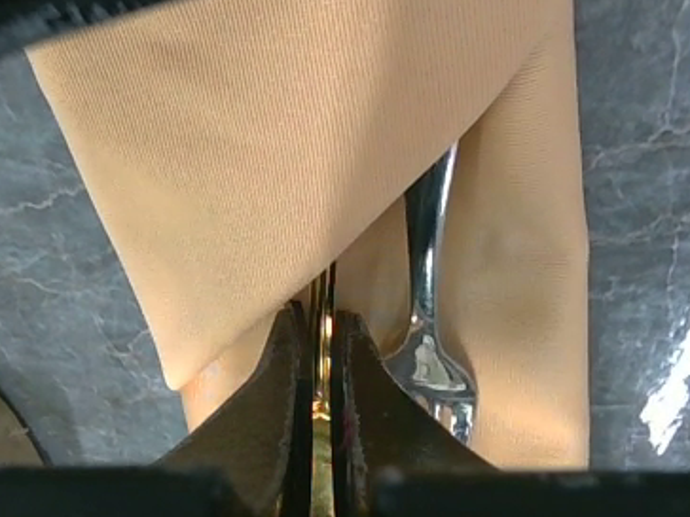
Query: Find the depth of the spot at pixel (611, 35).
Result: 11.6 centimeters
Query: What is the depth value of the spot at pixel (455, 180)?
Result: 12.8 centimeters
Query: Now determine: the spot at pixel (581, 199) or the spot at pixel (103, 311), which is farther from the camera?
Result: the spot at pixel (103, 311)
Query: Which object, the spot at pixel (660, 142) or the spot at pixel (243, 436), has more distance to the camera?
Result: the spot at pixel (660, 142)
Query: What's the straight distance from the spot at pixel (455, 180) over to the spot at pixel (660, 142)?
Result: 3.6 centimeters
